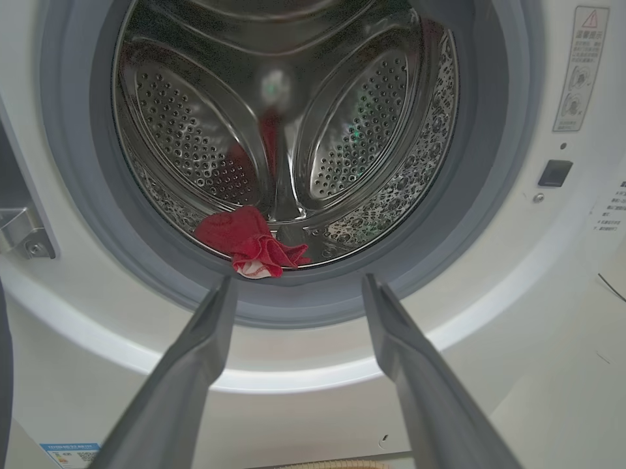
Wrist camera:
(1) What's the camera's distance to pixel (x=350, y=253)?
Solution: 0.336 metres
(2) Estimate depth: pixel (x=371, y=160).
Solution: 0.547 metres
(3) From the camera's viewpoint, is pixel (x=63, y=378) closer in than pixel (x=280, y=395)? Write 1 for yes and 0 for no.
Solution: 1
